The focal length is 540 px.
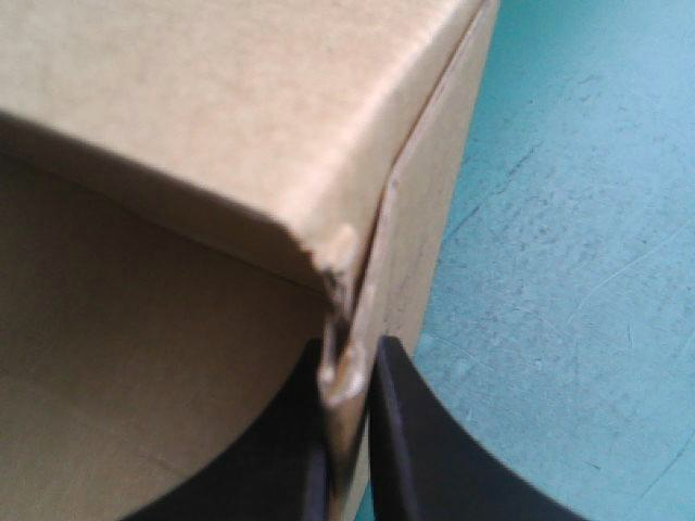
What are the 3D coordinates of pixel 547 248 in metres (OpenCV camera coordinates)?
(0.107, 0.007, 0.287)

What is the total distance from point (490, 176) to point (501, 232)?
38mm

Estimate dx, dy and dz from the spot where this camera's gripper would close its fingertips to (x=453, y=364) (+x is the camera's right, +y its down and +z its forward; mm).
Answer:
(50, 29, 134)

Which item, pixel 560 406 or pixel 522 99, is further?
pixel 522 99

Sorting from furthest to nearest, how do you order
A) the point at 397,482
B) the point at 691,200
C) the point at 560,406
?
the point at 691,200, the point at 560,406, the point at 397,482

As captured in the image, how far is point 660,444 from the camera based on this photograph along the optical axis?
23.7 centimetres

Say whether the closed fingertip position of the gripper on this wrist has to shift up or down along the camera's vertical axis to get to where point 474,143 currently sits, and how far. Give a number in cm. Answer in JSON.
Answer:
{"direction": "up", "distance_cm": 8.8}

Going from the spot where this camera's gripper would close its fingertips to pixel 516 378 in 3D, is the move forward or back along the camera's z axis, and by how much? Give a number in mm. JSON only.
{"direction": "forward", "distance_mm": 131}

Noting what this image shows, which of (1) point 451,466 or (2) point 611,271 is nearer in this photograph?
(1) point 451,466

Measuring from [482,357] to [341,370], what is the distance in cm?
18.5

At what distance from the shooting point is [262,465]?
0.071 m

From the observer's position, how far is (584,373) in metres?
0.254

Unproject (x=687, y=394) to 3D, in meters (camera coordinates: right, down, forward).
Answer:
(0.156, 0.073, 0.247)

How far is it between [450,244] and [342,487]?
203mm

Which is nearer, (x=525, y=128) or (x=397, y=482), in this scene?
(x=397, y=482)

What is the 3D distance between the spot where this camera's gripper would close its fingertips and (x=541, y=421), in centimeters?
15.7

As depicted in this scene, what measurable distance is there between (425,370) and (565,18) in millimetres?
271

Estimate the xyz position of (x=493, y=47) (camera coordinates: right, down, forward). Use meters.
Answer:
(0.099, -0.127, 0.365)

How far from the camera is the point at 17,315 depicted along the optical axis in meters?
0.215

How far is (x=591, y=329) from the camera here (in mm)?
264

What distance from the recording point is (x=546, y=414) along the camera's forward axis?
0.245 metres

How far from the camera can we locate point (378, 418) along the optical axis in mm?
93

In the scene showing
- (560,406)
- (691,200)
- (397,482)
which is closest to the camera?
(397,482)

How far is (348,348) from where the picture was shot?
0.090 meters

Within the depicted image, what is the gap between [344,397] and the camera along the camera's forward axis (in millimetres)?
88

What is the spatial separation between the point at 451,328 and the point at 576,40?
0.227m

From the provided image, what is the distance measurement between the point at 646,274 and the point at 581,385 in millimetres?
72
